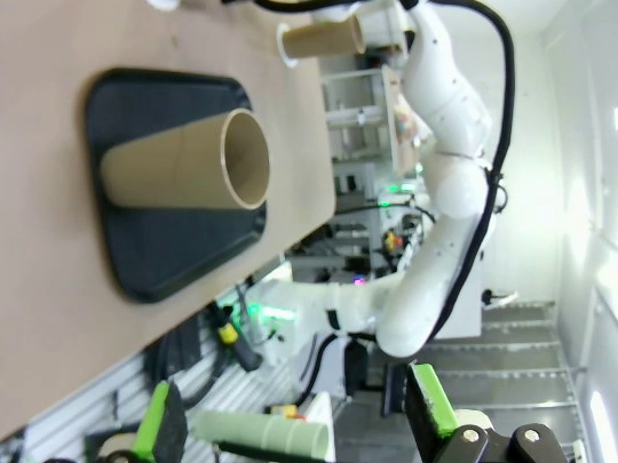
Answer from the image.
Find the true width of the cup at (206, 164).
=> 7.3 centimetres.
